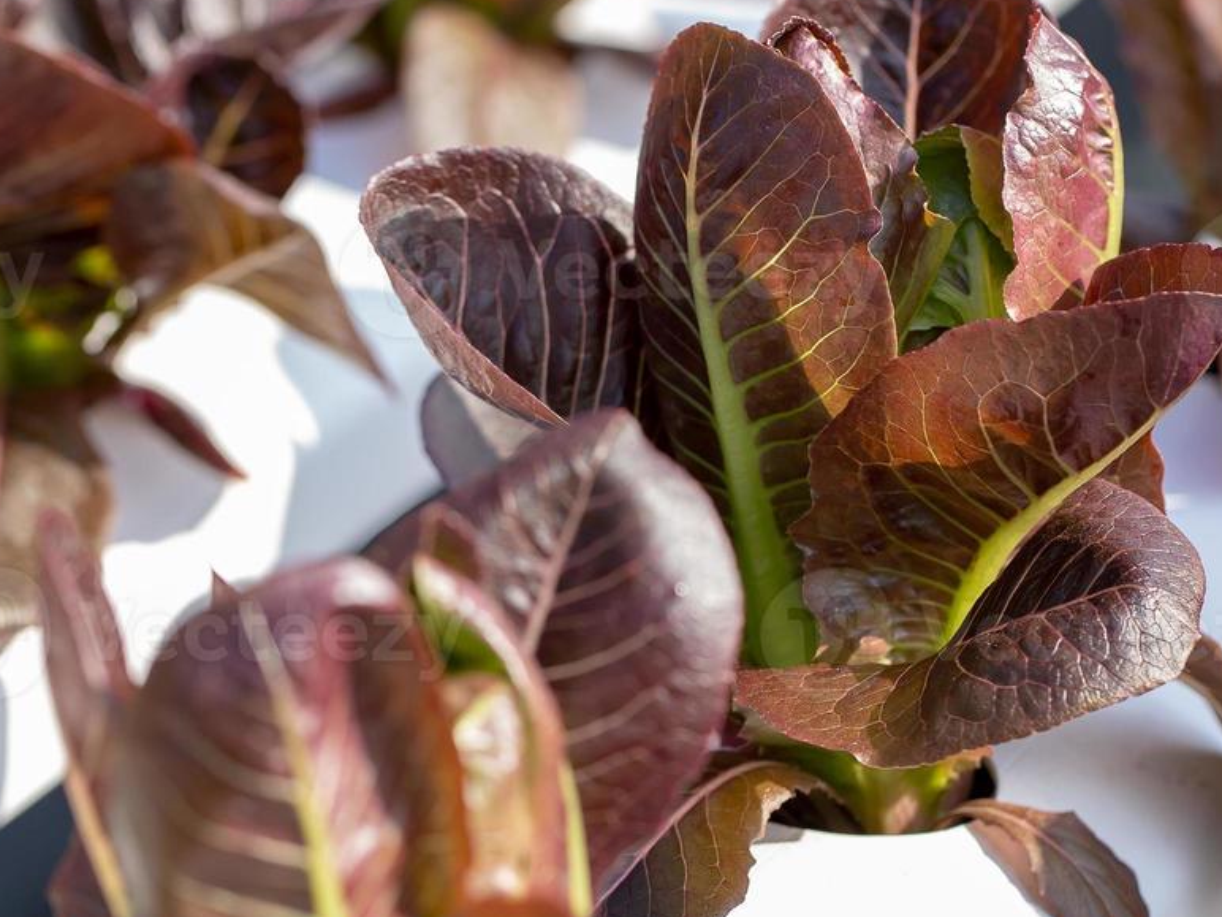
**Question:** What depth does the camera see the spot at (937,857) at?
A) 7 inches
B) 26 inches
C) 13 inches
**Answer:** B

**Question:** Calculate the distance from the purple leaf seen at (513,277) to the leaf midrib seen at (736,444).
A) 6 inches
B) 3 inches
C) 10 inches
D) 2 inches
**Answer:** D

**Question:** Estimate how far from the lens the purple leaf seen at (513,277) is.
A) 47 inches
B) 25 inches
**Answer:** B

